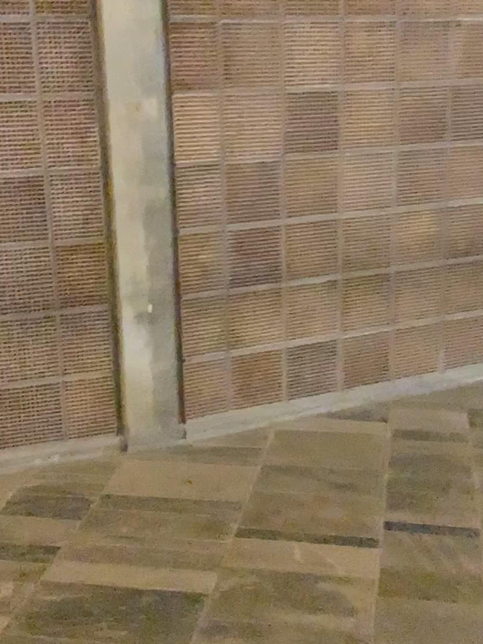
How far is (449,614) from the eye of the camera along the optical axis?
2447 millimetres

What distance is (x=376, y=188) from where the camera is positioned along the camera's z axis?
3679 mm

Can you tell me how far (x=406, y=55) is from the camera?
357cm

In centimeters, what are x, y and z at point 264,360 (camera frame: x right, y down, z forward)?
(9, 15, 368)

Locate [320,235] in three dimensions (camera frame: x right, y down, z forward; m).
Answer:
(0.32, -0.34, 3.63)

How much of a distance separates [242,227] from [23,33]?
106 centimetres

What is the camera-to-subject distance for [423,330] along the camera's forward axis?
396 cm

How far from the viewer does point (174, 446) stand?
3.53m

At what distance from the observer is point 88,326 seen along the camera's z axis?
3.35 metres

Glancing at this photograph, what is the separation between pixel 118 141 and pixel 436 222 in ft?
4.69

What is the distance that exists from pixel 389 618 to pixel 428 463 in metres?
0.95

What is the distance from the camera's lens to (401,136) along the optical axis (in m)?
3.66

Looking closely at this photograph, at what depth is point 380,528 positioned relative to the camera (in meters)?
2.88

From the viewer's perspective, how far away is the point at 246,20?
3.27 meters

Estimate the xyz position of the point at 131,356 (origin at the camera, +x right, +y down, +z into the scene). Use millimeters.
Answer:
(-409, 126, 3422)
